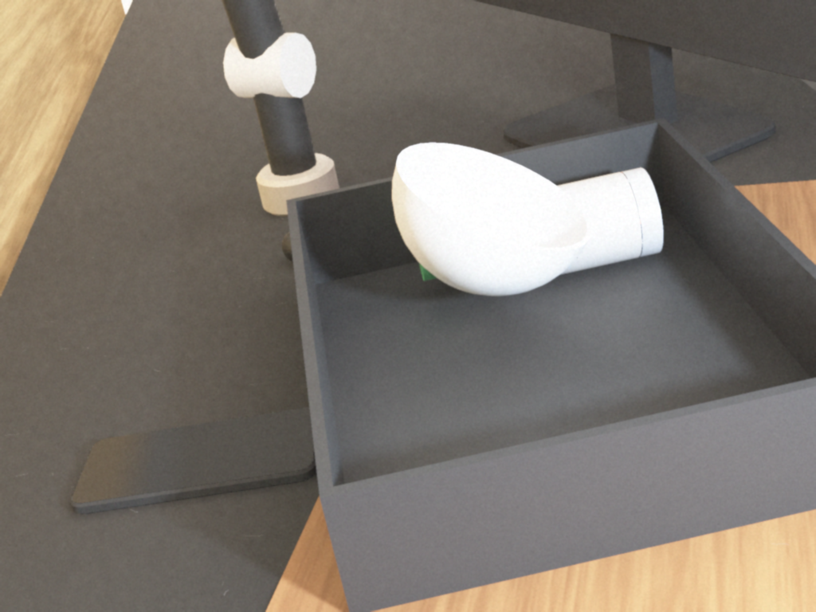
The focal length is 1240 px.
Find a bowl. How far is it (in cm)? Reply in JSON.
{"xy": [487, 209], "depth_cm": 88.3}
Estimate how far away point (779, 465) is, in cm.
62.7
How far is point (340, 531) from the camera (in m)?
0.610
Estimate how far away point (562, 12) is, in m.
1.176
